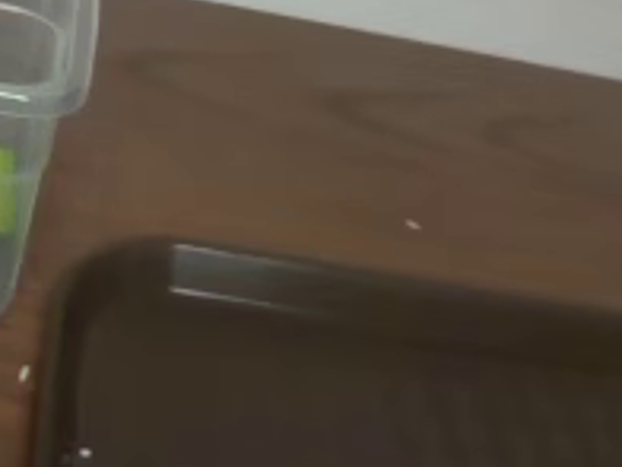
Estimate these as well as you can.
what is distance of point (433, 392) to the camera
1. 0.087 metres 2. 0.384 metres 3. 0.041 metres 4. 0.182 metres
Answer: 2
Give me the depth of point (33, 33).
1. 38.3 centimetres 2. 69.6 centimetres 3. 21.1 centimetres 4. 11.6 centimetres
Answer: 1
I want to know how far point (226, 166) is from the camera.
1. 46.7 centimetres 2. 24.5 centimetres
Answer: 1
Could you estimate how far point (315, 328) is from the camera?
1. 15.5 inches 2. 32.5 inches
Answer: 1
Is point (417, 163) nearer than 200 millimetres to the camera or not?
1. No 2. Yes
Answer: 1
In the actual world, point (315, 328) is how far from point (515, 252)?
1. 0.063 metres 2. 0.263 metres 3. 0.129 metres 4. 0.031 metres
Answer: 3
